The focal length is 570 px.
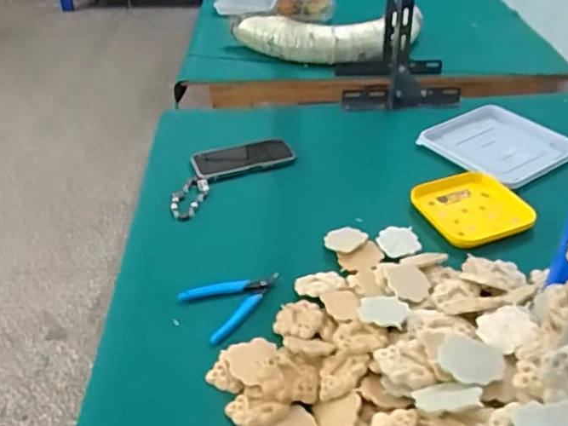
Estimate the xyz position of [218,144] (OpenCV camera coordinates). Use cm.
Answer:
(-11.5, -12.1, 101.6)

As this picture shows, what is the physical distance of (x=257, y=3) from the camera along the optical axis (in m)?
1.669

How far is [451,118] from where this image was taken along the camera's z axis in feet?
3.594

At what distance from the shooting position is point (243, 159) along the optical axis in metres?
0.985

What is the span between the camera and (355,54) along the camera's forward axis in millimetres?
1305

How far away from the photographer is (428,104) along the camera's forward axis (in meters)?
1.124

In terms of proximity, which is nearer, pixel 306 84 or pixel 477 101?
pixel 477 101

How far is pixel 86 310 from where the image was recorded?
1.713m

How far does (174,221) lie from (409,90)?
0.562 meters

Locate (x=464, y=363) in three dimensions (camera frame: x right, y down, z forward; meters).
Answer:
(0.168, 0.140, 0.529)

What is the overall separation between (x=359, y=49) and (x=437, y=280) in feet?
2.492

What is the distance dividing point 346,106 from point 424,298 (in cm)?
56.4

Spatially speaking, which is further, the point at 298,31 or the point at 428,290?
the point at 298,31

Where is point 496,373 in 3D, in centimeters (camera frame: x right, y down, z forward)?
(19.4, 14.7, 51.7)

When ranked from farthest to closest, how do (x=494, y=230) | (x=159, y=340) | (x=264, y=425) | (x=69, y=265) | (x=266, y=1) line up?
1. (x=69, y=265)
2. (x=266, y=1)
3. (x=494, y=230)
4. (x=159, y=340)
5. (x=264, y=425)

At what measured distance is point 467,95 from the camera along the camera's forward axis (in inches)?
45.42

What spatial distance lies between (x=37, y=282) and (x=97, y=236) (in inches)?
9.70

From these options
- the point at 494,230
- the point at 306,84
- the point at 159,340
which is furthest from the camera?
the point at 306,84

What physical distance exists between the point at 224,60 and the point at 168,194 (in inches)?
21.59

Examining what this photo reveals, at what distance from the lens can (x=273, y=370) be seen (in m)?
0.608

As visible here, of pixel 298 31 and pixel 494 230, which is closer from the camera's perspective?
pixel 494 230

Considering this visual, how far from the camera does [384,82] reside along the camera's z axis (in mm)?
1246

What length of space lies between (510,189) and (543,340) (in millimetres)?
415
